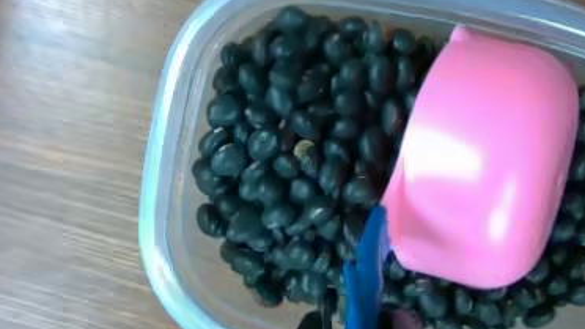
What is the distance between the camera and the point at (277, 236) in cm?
15.6 centimeters
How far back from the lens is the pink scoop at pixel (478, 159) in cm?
12.7 centimeters
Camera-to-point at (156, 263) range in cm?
15.0 centimeters
